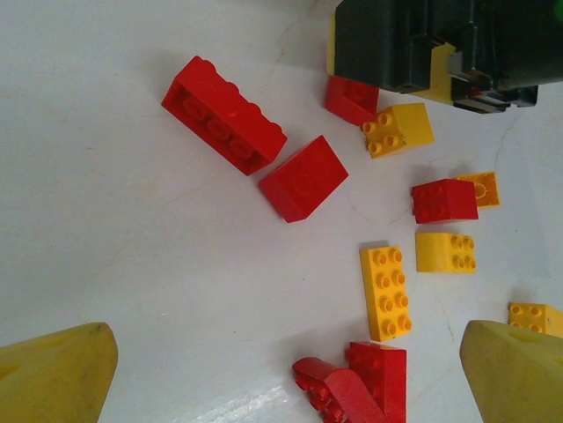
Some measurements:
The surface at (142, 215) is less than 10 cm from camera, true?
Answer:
No.
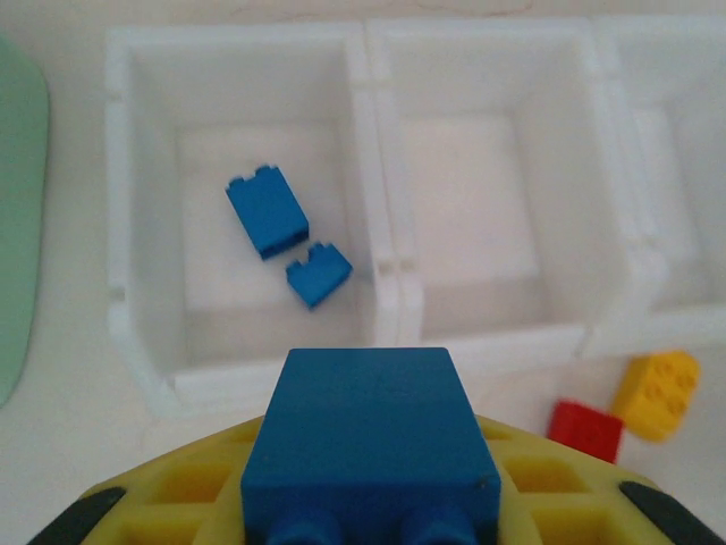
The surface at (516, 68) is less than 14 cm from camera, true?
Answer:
No.
